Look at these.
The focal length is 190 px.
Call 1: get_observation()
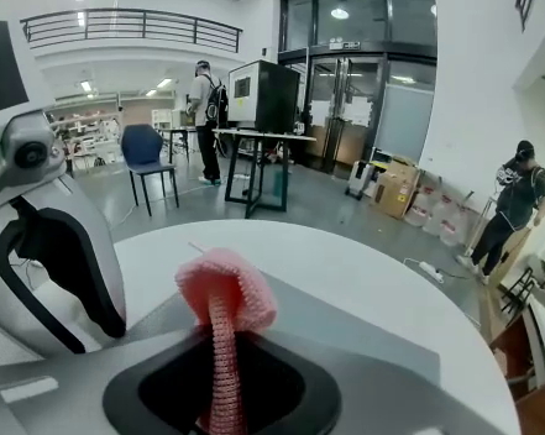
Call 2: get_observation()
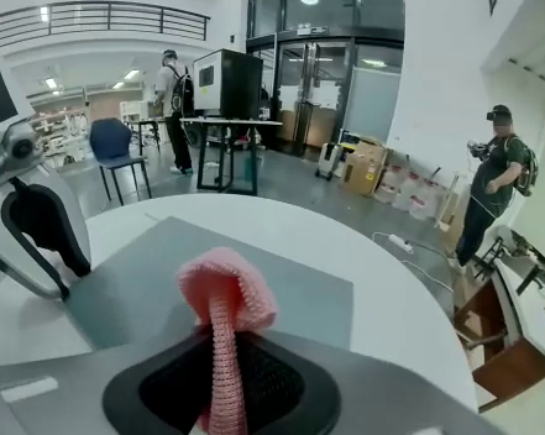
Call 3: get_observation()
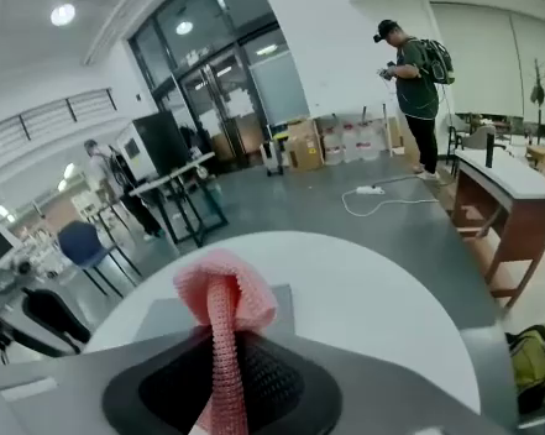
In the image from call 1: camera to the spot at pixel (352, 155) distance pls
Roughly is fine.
3.7 m from the camera.
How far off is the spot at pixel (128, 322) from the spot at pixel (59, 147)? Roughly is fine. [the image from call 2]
Best guess: 5.2 m.
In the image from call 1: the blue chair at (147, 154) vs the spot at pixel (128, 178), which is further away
The farther one is the spot at pixel (128, 178).
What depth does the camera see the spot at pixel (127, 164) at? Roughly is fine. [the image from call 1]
The spot at pixel (127, 164) sits about 1.5 m away.
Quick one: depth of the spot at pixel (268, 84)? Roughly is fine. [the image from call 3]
Close to 3.3 m.
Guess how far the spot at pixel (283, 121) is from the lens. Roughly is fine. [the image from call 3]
3.6 m from the camera.
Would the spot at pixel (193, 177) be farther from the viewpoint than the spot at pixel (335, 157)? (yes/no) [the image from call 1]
no
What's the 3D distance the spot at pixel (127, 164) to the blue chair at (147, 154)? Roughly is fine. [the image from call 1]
Approximately 0.2 m.
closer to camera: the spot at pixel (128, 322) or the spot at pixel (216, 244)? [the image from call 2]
The spot at pixel (128, 322) is closer to the camera.
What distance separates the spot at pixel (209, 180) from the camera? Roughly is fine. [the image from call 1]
The spot at pixel (209, 180) sits about 2.5 m away.
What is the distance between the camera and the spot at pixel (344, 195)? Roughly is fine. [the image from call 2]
About 2.6 m from the camera.
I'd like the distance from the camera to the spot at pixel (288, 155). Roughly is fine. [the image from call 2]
Looks like 4.3 m.
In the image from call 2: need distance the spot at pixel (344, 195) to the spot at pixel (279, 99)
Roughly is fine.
I get 2.9 m.
